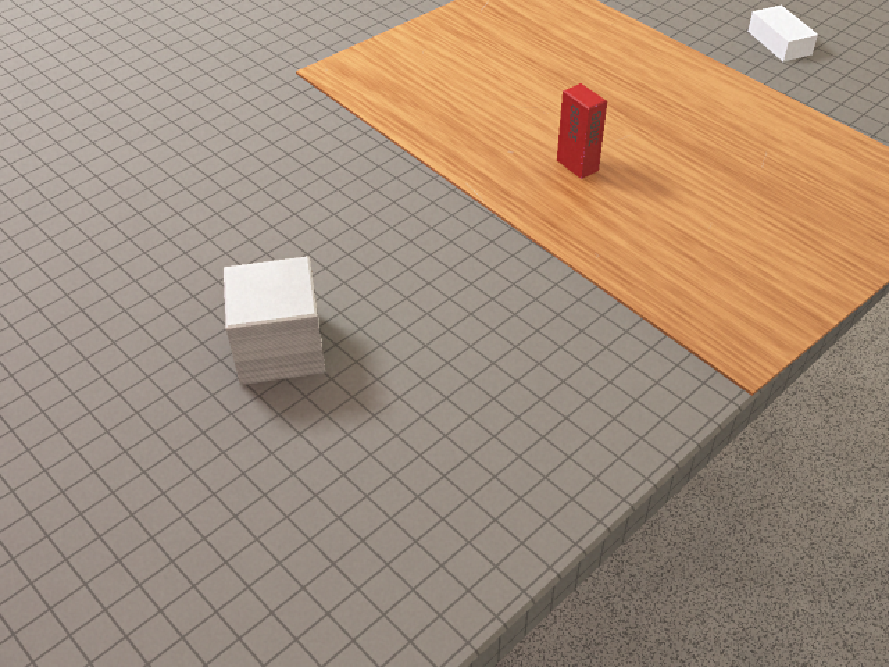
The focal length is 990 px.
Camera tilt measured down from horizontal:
47°
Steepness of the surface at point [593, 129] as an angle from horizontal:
90°
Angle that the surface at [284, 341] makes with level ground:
90°
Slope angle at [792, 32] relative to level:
1°
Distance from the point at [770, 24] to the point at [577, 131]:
215 millimeters
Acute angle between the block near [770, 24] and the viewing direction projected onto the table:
20°
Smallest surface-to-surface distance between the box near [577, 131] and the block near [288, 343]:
187 millimeters
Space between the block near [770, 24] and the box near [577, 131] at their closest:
190 millimeters
